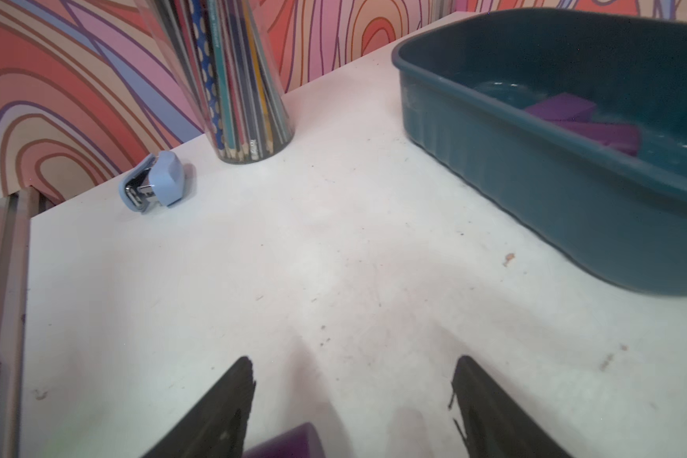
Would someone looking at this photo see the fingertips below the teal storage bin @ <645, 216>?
yes

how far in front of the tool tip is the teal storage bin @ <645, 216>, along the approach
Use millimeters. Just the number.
31

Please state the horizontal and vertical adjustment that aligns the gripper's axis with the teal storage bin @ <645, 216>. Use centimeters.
11.3 right, 4.4 up

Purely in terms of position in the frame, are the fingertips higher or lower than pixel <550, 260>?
lower

